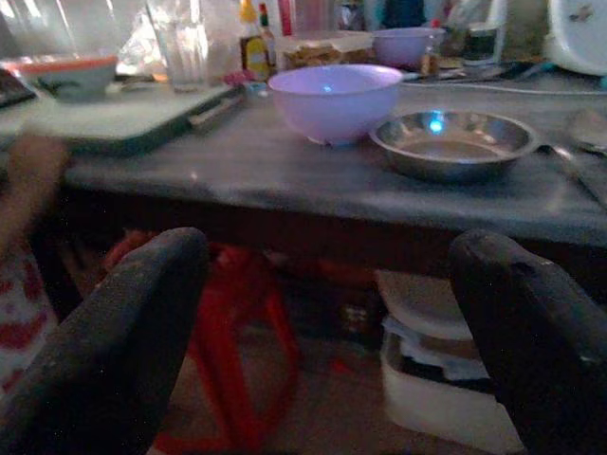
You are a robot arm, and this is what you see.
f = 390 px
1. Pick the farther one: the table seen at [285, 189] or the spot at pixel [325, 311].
spot at pixel [325, 311]
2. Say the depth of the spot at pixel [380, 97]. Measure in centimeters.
36.6
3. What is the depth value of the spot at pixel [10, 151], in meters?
0.379
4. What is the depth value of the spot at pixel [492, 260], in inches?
3.3
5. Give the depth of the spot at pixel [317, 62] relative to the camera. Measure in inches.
25.8
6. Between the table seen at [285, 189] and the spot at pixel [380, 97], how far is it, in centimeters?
13.3
